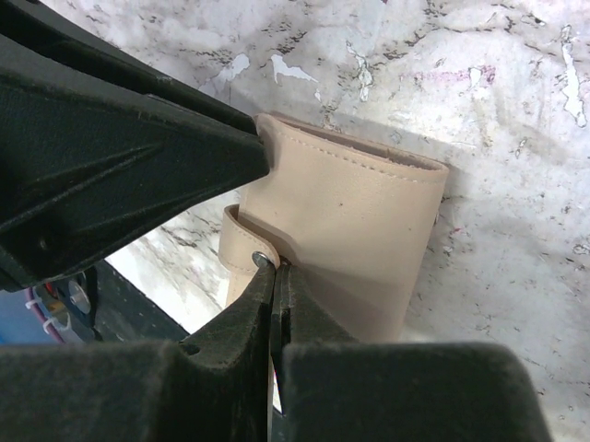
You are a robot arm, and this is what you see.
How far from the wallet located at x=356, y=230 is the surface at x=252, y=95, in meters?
0.070 meters.

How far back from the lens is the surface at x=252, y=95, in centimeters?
15.6 centimeters.

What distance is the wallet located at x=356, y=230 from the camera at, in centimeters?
12.6 centimeters.

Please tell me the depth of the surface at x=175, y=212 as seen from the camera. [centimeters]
12.9 centimeters.

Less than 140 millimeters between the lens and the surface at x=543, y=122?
Yes.

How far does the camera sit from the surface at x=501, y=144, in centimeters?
10.9 centimeters.

